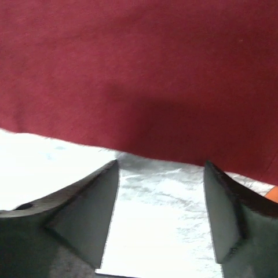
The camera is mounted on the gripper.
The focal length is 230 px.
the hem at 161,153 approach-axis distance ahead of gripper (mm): 6
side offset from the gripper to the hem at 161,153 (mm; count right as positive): 1
